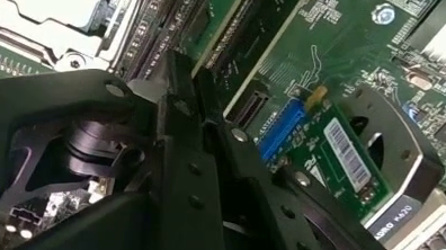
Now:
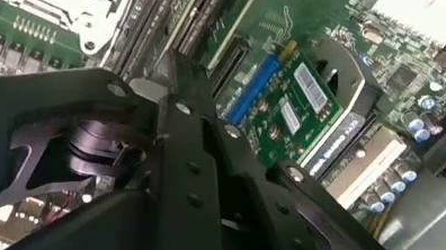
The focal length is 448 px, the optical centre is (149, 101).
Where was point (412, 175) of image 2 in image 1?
out of view
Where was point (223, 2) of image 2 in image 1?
[237, 40]
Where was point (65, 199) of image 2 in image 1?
out of view
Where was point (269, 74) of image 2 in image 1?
[292, 126]
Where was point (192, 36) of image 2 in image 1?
hidden
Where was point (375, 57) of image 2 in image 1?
[421, 106]
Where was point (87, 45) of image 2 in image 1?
hidden
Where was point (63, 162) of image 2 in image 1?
on the gripper
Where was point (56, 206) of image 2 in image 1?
out of view
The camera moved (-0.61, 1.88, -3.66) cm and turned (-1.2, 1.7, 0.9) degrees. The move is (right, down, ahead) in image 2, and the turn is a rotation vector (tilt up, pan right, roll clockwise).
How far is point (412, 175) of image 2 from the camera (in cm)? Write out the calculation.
Match in image 1: out of view, so can't triangulate
Depth ≈ 25.5 cm
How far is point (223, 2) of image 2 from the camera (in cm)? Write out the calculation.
Match in image 1: (237, 40)
Lens distortion: small
Without the rotation = (237, 40) rotated by (1.2, -1.7, -0.9) degrees = (222, 29)
Disparity in y = 29 − 2 = 27 px
Pixels from centre = 29 − 101 = -72 px
Depth = (focal length × move down − pixels from centre × move ahead) / disparity = (448 × 1.88 − (-72) × (-3.66)) / 27 = (842.24 − 263.52) / 27 = 578.72 / 27 = 21.4 cm
